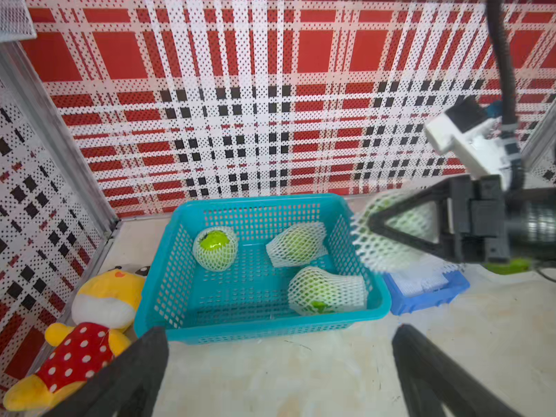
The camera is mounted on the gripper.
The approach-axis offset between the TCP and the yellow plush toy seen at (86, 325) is 167 mm.
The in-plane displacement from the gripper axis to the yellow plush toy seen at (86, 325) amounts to 280 mm to the left and 209 mm down.
